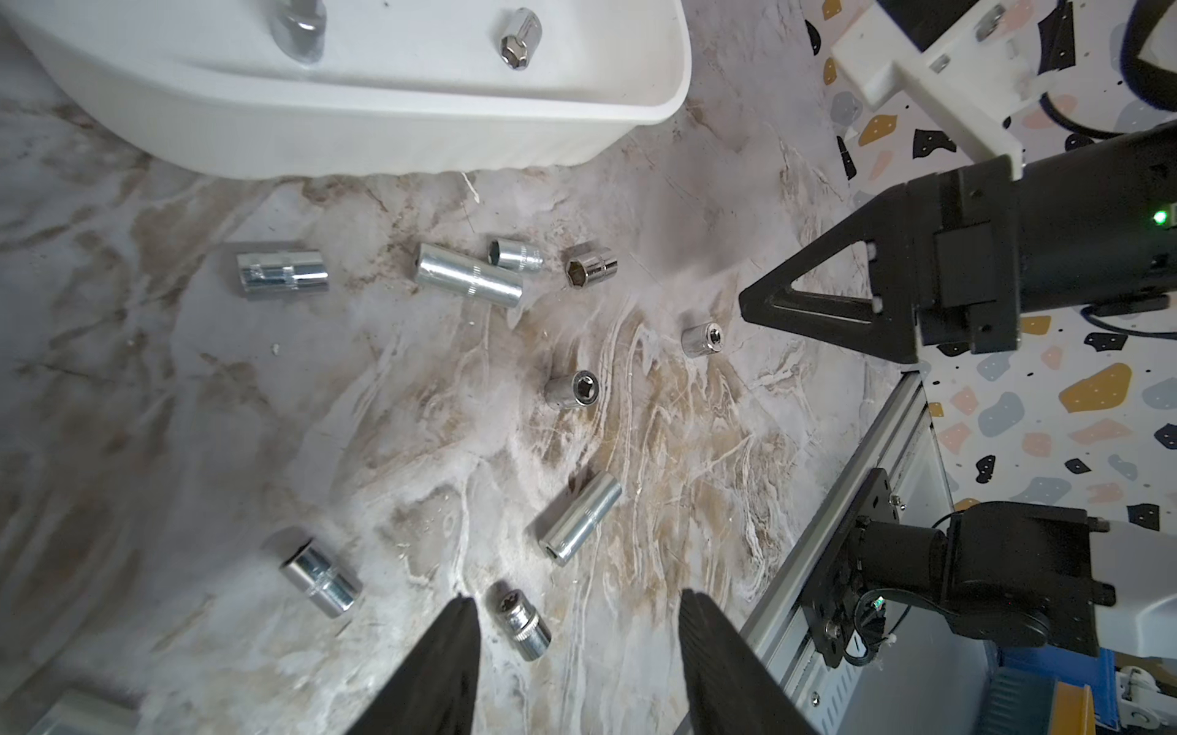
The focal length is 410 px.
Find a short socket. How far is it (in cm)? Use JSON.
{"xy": [518, 615], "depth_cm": 18.0}
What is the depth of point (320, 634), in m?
0.149
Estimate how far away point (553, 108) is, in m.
0.149
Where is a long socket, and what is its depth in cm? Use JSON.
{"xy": [468, 276], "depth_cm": 18.1}
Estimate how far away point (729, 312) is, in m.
0.321
